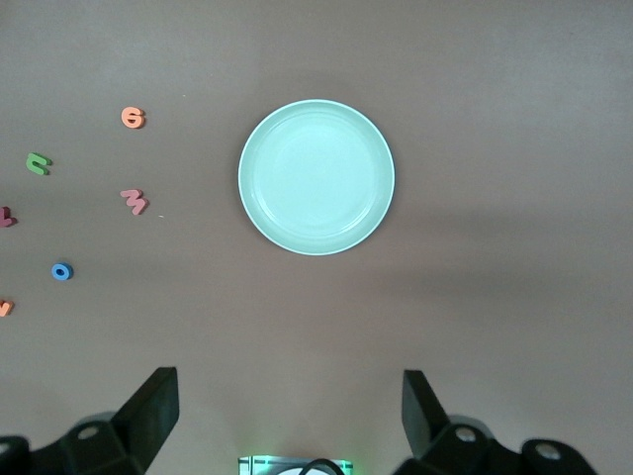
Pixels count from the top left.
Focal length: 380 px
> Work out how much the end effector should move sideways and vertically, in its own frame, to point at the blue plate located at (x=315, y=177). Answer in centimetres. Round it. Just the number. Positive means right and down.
(1, -10)
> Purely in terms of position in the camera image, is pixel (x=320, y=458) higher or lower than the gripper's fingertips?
Lower.
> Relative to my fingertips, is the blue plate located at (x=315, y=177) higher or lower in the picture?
Higher.
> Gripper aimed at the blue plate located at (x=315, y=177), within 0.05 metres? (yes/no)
No.
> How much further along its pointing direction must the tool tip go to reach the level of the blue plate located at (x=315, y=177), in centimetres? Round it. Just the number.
36
